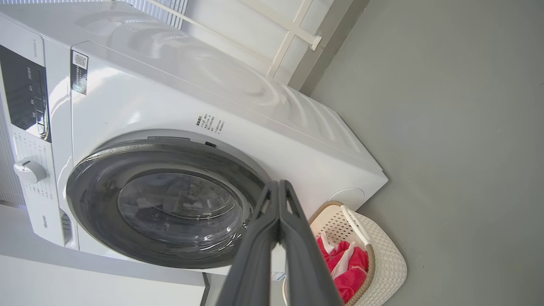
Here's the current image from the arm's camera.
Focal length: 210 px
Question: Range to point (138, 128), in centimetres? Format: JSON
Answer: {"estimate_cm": 37.8}

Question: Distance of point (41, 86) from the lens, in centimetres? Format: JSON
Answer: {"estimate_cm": 33.0}

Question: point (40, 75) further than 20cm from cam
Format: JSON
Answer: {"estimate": true}

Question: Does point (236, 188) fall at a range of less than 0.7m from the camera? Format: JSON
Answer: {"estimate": true}

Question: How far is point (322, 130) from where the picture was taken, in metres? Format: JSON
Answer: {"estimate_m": 0.581}

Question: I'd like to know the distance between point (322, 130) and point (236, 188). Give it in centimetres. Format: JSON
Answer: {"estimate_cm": 29.5}

